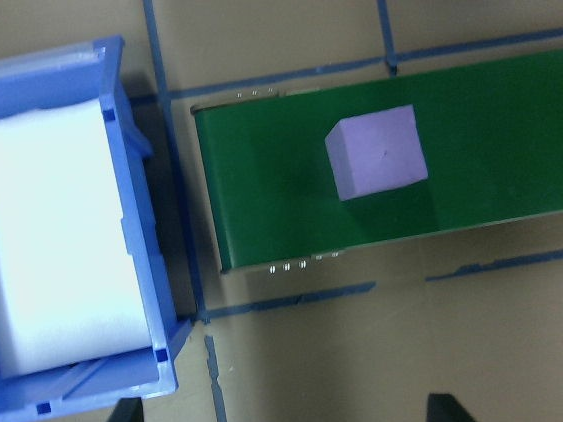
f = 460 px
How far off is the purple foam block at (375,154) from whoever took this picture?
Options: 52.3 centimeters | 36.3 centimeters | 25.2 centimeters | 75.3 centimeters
36.3 centimeters

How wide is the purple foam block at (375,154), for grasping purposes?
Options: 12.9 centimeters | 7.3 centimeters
7.3 centimeters

